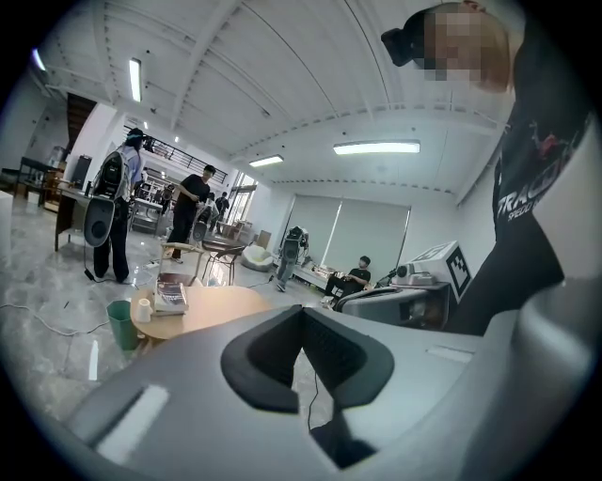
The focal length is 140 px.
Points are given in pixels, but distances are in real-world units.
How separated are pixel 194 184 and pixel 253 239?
11.611ft

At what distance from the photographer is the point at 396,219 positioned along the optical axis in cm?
293.0

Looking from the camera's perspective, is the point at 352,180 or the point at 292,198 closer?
the point at 352,180

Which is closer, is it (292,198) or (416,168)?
(416,168)

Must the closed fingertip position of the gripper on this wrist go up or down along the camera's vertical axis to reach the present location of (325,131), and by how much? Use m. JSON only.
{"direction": "up", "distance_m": 1.827}

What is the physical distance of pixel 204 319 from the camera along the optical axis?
66.6 cm

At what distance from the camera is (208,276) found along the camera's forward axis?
2.095 metres

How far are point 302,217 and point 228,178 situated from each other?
4.102 m

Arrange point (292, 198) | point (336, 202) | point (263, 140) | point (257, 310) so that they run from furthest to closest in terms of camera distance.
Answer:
point (292, 198) > point (336, 202) > point (263, 140) > point (257, 310)

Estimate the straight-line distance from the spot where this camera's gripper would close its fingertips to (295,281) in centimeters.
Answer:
381.6

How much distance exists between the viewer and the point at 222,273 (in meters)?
2.461

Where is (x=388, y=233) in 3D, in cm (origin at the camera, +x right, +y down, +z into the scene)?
(205.1, -11.4, 300.3)

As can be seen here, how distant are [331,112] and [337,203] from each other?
2.515 m

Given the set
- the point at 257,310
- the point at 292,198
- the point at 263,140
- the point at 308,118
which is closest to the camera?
the point at 257,310

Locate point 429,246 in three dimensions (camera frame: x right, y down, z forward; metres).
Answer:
(2.699, 0.174, 2.360)

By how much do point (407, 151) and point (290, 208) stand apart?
3828 mm

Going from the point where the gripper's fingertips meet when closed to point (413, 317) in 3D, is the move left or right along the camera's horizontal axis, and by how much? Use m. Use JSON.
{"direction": "right", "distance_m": 0.118}

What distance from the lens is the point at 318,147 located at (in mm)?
2493

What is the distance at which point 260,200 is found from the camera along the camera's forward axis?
560.2 cm

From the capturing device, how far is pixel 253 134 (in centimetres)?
259.7

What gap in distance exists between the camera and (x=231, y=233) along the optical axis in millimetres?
5237

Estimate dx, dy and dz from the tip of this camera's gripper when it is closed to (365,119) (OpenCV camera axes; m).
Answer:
(0.892, -1.688, 1.403)

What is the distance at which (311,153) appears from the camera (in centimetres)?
278.6

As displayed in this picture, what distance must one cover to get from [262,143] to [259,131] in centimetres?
35.2

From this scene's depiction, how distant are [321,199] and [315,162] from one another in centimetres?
128.4

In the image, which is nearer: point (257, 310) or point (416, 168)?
point (257, 310)

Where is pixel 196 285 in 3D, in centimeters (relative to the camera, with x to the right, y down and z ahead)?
(-92.2, 41.8, 106.7)
